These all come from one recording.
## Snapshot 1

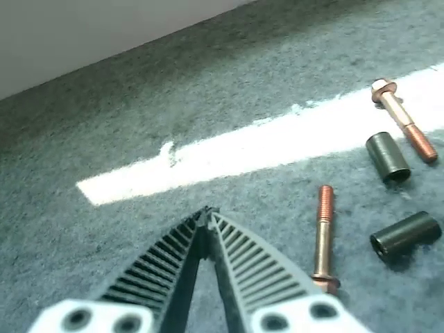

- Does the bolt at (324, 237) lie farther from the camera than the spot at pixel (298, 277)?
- yep
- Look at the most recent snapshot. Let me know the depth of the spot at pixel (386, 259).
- The depth is 18.5 centimeters.
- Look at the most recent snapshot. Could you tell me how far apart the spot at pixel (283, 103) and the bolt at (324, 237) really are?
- Close to 13.3 centimeters.
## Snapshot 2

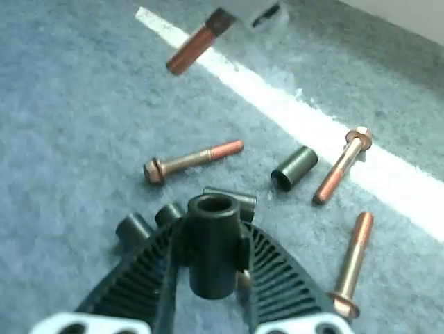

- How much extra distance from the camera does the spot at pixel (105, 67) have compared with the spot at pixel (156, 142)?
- 4.7 centimeters behind.
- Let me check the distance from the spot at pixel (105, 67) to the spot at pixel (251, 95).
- Roughly 13.3 centimeters in a straight line.
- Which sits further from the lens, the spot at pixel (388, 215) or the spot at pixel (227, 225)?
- That would be the spot at pixel (388, 215).
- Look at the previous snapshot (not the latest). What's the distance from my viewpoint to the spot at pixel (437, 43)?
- Somewhere near 26.4 centimeters.
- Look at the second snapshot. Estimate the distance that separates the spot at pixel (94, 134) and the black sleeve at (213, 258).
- Around 16.5 centimeters, point to point.
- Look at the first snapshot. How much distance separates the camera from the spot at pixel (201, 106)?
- That's 31.4 centimeters.
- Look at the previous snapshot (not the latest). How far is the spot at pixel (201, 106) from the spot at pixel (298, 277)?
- Roughly 24.8 centimeters.
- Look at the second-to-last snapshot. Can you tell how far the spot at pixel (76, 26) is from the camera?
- Estimated at 40.0 centimeters.
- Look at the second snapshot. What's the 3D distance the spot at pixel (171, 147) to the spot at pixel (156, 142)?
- About 1.1 centimeters.
